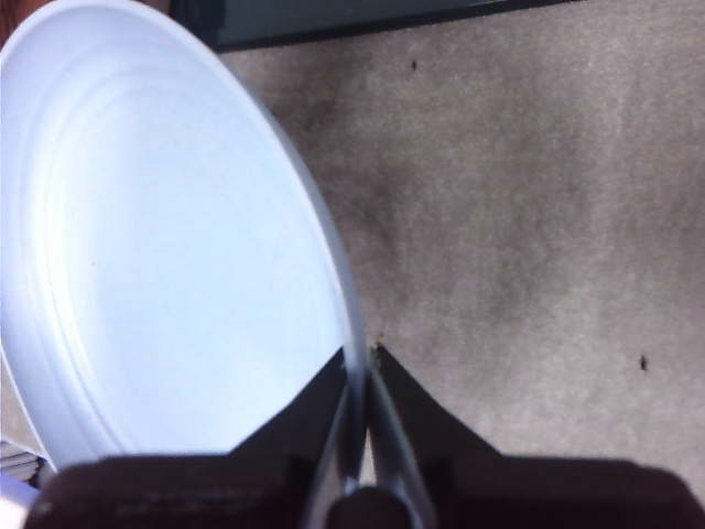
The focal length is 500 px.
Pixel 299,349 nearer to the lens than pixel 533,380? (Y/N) Y
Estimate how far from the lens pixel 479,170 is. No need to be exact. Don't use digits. Nine inches
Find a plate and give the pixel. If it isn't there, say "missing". 166,254
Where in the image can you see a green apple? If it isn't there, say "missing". missing
